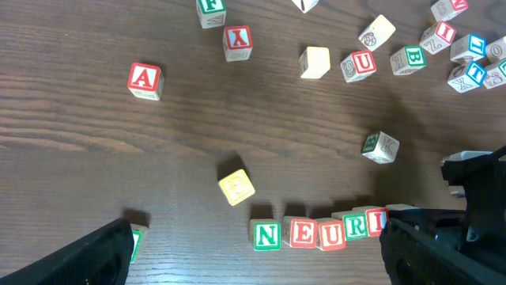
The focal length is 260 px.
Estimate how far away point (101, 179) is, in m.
0.281
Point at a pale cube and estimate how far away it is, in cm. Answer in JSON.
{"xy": [376, 34], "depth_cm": 34.9}
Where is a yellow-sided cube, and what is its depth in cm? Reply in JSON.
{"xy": [236, 185], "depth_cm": 27.8}
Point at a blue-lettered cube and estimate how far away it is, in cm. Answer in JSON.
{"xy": [468, 75], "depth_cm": 36.5}
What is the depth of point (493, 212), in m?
0.207
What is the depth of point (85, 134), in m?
0.285
